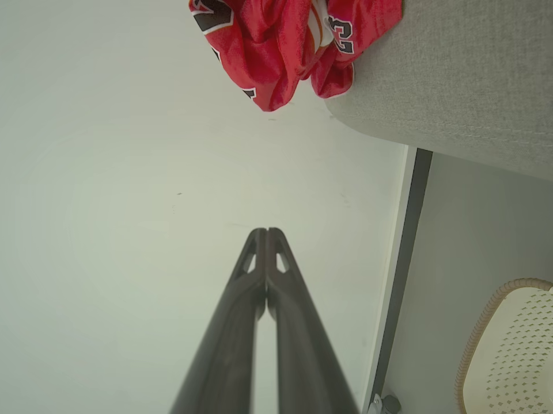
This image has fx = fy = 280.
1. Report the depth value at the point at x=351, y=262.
Around 0.747 m
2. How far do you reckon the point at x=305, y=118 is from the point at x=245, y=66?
Around 0.376 m
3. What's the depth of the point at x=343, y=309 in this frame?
Around 0.805 m
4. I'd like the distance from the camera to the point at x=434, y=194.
Around 0.662 m
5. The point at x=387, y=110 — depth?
Around 0.268 m
